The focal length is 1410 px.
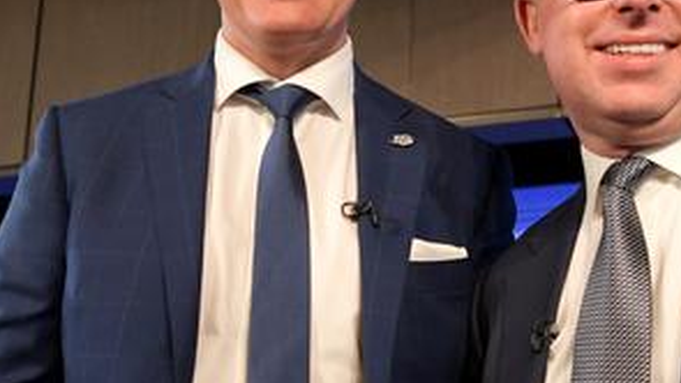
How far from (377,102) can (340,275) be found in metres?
0.28

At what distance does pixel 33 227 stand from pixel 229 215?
23 cm

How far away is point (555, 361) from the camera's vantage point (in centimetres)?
154

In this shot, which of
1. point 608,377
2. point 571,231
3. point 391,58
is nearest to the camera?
point 608,377

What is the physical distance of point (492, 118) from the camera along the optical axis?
3.79m

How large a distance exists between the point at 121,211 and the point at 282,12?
0.31 metres

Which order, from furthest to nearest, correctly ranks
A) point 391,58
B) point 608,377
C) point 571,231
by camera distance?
point 391,58, point 571,231, point 608,377

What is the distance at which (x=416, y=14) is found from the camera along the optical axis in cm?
397

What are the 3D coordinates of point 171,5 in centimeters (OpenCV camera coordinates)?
(-51, -57, 434)

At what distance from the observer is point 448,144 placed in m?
1.86

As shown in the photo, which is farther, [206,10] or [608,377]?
[206,10]

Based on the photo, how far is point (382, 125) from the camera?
182 cm

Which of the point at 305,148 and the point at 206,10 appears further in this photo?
the point at 206,10

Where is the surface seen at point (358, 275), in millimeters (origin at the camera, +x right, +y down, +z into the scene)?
(22, 100, 1682)

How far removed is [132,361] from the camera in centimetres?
162

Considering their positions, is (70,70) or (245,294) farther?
(70,70)

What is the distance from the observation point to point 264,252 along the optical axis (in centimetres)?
165

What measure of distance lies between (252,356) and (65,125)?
1.36ft

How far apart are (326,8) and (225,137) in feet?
0.67

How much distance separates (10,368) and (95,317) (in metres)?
0.11

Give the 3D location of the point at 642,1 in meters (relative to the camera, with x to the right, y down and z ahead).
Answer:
(0.34, -0.21, 1.54)

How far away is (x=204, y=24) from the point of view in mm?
4278

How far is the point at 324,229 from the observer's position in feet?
5.63
